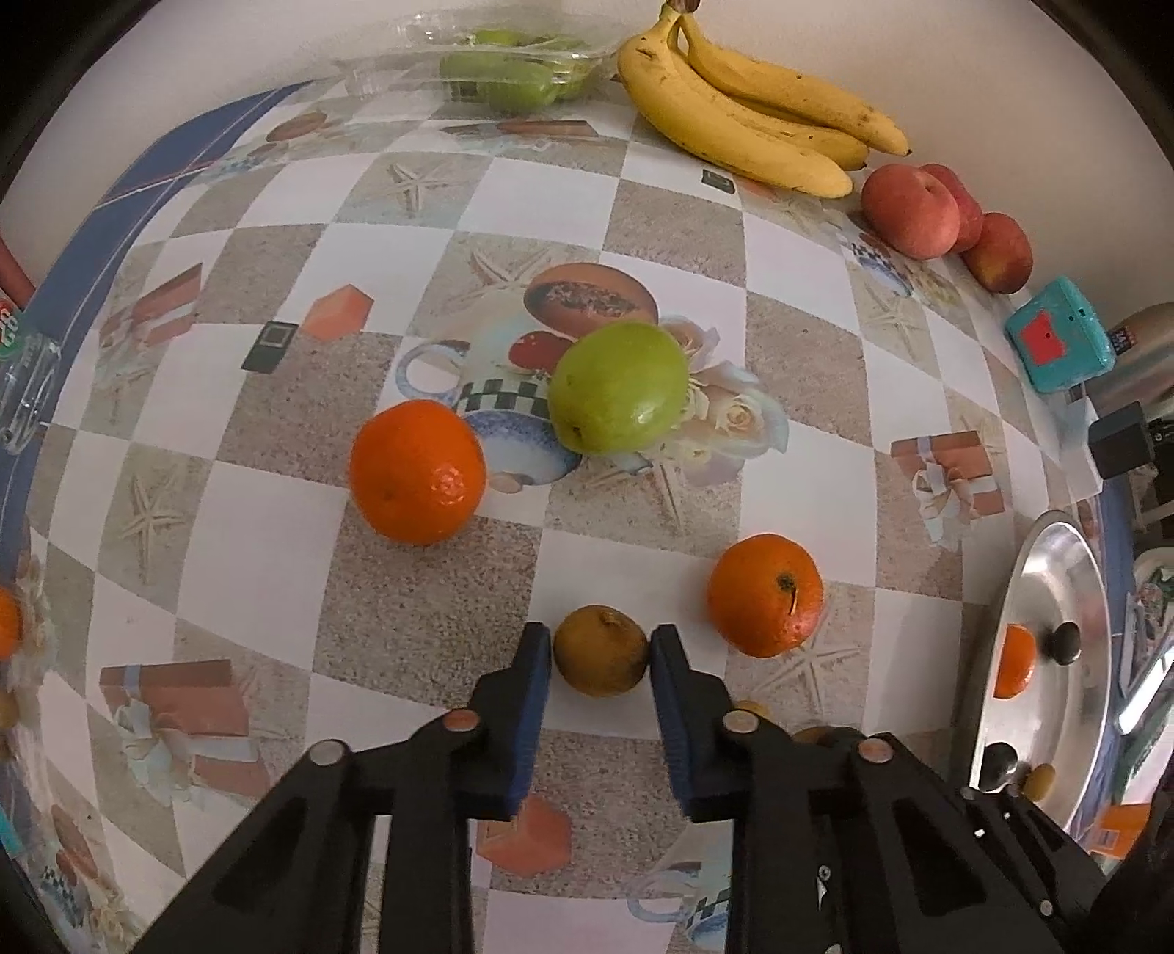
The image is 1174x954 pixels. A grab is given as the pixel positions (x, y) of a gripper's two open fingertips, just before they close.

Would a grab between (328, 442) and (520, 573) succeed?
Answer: Yes

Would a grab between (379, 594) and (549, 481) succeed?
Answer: No

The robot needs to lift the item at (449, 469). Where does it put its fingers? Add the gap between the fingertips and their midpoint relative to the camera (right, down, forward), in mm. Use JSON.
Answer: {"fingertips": [[349, 548], [506, 429]], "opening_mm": 62, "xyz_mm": [-51, -9, 130]}

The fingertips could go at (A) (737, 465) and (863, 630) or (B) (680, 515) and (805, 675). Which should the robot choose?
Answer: B

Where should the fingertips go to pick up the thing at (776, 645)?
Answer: [[742, 511], [758, 688]]

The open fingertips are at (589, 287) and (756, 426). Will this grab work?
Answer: No

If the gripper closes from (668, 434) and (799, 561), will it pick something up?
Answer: No

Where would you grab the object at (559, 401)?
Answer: [[564, 345], [673, 475]]

